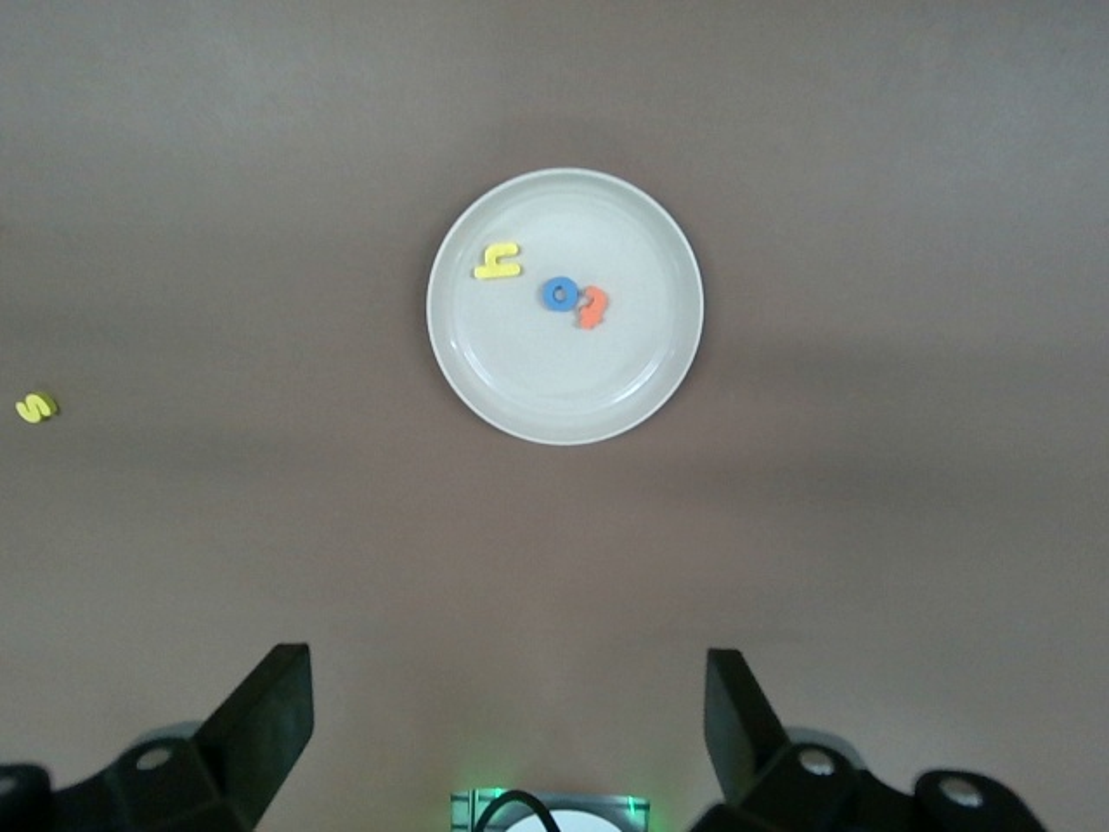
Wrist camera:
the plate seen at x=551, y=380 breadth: 7.8 inches
